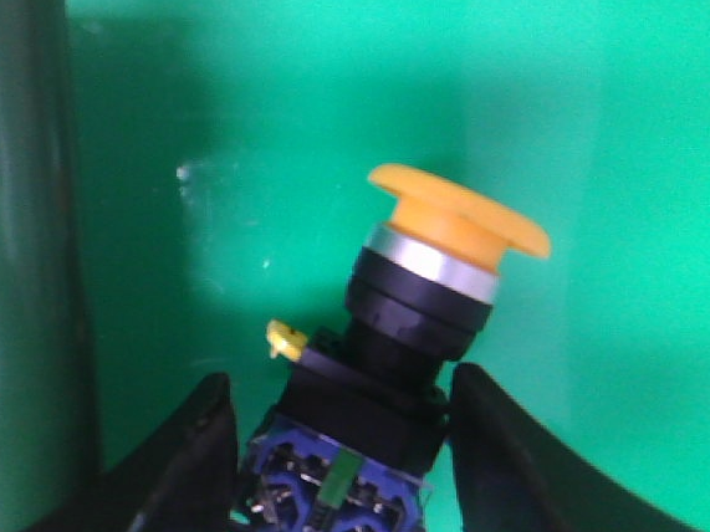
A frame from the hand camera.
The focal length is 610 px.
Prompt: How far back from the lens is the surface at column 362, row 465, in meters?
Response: 0.109

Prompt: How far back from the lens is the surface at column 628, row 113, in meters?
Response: 0.161

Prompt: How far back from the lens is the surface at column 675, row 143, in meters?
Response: 0.164

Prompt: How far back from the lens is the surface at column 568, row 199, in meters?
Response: 0.162

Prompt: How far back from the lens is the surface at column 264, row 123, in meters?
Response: 0.145

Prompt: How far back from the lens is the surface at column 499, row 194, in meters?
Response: 0.158

